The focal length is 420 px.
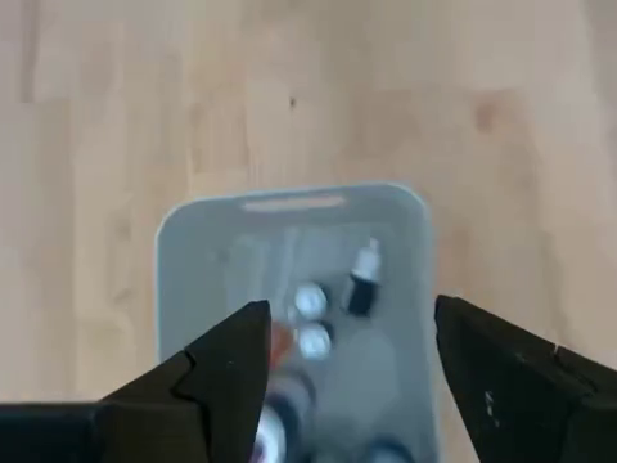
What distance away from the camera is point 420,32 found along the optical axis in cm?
28.3

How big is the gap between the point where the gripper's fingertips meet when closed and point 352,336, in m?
0.165

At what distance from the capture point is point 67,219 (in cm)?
31.3

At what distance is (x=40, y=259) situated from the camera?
0.314m

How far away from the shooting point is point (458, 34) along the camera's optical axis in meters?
0.279

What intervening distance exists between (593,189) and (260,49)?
0.789 feet

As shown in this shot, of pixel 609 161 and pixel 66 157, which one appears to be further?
pixel 66 157

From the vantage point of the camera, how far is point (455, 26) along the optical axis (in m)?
0.280

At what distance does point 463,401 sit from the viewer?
9.1cm

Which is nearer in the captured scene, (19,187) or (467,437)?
(467,437)

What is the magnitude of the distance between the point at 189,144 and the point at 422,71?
17.1 cm

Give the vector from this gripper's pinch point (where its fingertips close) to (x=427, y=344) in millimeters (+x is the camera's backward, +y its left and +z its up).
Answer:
(-150, -64, -50)

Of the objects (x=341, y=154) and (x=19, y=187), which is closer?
(x=341, y=154)

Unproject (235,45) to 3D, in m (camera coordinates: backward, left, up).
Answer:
(-0.306, 0.053, 0.136)

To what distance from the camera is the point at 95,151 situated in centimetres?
31.6

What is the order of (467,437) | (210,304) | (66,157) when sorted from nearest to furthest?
(467,437) < (210,304) < (66,157)

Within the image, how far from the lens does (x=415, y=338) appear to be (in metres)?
0.260

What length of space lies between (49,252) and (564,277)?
357 mm

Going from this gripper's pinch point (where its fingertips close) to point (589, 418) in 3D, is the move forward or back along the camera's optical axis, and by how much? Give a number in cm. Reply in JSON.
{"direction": "back", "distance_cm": 5.4}

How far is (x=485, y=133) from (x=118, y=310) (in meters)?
0.279

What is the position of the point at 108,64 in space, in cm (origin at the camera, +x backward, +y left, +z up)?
(-32.3, 15.5, 12.9)

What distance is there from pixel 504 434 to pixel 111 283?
28.8 centimetres

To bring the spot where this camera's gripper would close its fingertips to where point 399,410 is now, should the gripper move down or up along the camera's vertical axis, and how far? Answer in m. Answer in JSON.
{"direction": "down", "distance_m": 0.091}

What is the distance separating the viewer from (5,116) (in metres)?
0.334

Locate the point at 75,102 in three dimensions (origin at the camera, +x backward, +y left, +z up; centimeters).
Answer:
(-32.4, 18.1, 10.0)

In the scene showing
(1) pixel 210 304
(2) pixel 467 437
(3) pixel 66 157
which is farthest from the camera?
(3) pixel 66 157

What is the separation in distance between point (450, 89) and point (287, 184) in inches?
4.95
